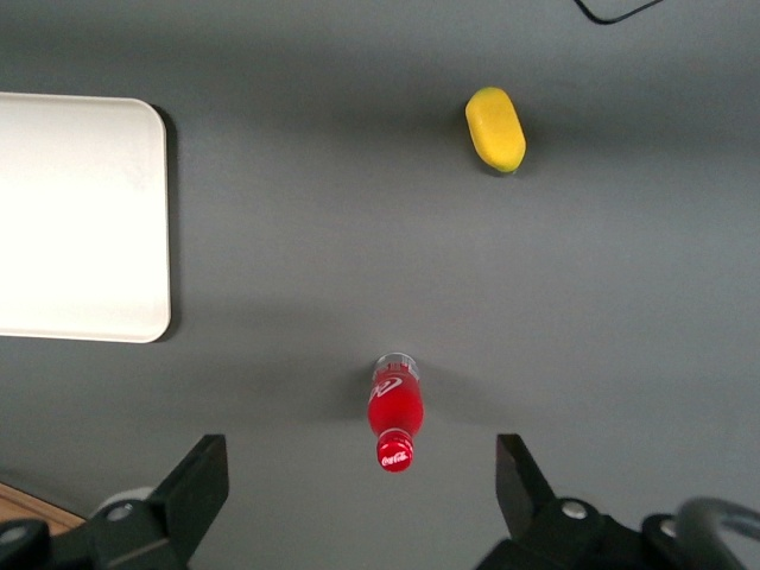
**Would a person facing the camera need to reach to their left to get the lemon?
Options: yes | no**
yes

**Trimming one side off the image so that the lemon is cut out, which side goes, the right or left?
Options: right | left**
right

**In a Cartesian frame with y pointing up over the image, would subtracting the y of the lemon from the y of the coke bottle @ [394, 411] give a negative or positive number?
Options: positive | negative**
negative

